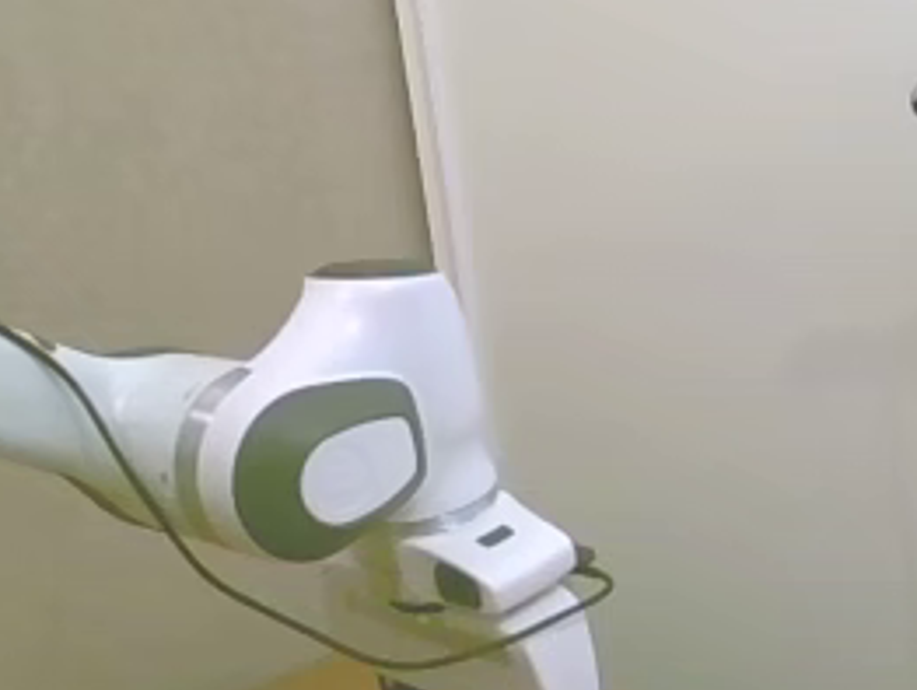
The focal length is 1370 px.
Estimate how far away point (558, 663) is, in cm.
72.6
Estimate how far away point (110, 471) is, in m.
0.70
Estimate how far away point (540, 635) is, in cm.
71.9
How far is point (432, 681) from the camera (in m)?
0.80
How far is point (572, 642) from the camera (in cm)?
73.3
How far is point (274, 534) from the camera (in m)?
0.65
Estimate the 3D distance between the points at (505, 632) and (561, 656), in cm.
3.3
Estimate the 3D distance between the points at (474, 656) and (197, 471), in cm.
19.4
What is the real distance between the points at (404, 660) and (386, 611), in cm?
3.1
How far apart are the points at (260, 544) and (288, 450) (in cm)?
5.0
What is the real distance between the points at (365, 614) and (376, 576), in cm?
8.1
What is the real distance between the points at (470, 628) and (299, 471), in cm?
16.4
